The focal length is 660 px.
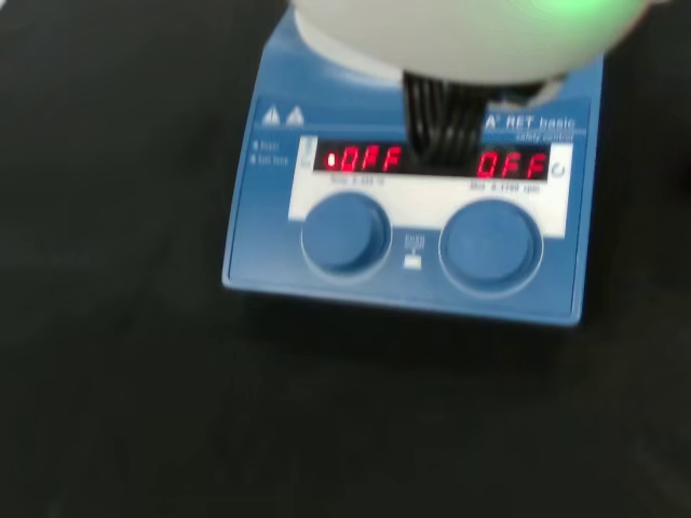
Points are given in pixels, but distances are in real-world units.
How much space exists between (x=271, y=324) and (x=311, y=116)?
0.337 ft

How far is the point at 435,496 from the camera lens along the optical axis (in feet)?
0.850

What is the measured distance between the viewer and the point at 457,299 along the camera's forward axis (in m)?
0.271

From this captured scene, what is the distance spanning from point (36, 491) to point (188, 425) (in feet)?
0.237

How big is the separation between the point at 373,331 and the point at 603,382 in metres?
0.098

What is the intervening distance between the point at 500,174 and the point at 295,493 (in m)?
0.159

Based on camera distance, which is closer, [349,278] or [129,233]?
[349,278]

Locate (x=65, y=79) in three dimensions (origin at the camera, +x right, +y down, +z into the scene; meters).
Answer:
(-0.188, -0.120, 0.441)

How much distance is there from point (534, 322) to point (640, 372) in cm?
4.8

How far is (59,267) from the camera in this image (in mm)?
358

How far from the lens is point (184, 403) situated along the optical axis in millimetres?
301

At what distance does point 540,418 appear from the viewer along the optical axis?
266mm

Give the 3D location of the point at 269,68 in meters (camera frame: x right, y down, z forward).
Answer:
(-0.040, -0.098, 0.337)

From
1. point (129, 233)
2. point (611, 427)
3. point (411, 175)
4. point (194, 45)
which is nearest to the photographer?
point (611, 427)

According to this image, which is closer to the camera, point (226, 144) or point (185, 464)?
point (185, 464)

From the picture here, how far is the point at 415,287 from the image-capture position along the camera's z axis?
0.908ft

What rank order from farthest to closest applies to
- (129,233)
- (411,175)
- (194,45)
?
(194,45) > (129,233) > (411,175)

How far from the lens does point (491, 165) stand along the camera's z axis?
286mm

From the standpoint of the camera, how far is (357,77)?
1.052ft

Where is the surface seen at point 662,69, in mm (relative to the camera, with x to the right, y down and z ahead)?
(161, -98, 341)

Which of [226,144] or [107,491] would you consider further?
[226,144]

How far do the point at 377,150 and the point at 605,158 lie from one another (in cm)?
11.2

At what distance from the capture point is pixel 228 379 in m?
0.303
